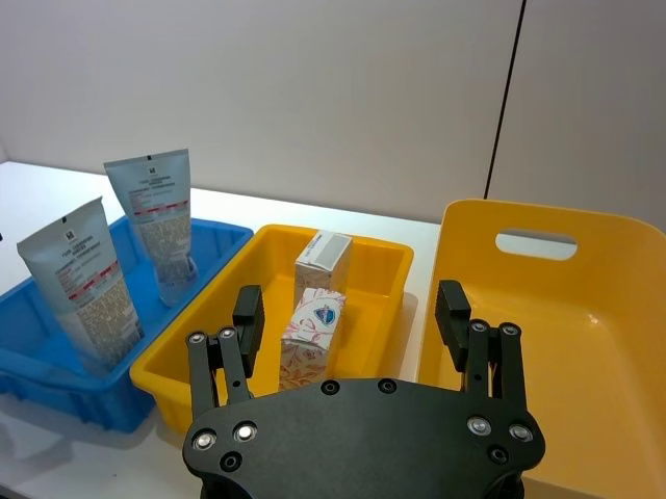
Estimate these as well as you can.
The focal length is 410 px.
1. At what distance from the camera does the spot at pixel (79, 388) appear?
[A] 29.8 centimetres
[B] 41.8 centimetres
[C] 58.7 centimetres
[A] 29.8 centimetres
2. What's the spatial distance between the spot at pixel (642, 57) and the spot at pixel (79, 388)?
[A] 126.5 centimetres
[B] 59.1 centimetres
[B] 59.1 centimetres
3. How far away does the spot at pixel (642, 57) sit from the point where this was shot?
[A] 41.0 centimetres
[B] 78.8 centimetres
[A] 41.0 centimetres
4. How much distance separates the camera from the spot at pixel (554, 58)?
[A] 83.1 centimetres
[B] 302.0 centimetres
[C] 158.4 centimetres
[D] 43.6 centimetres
[D] 43.6 centimetres
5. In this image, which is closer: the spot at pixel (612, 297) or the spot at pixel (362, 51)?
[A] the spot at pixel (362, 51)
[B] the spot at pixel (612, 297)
[B] the spot at pixel (612, 297)
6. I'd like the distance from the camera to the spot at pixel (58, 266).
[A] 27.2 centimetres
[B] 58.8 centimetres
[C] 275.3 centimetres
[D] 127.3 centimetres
[A] 27.2 centimetres
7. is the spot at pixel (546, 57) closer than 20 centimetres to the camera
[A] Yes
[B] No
[B] No
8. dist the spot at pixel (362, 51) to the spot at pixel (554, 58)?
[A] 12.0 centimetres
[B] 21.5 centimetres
[B] 21.5 centimetres
